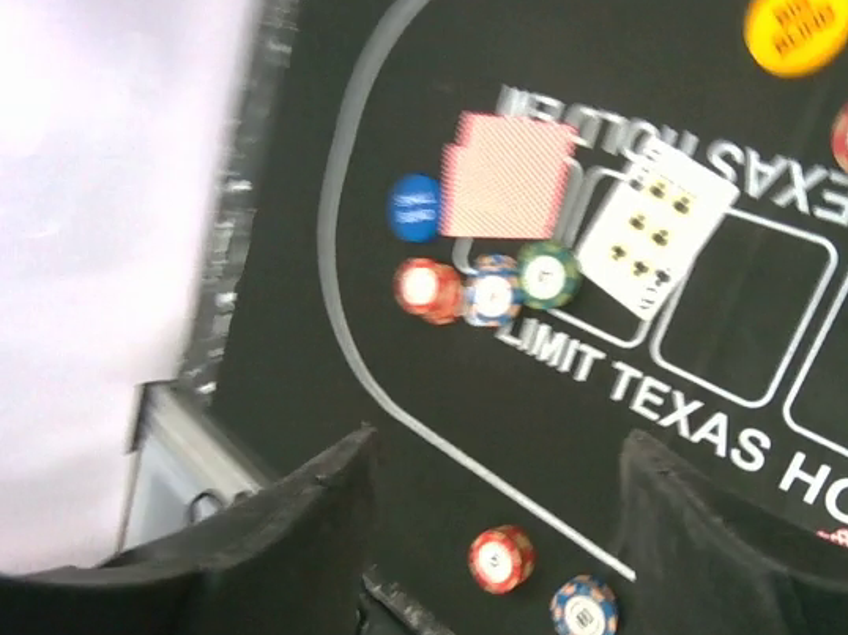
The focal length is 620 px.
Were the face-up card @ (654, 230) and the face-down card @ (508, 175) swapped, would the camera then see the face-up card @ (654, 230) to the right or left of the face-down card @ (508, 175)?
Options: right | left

left

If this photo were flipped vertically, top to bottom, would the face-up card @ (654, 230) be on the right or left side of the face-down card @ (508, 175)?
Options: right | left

right

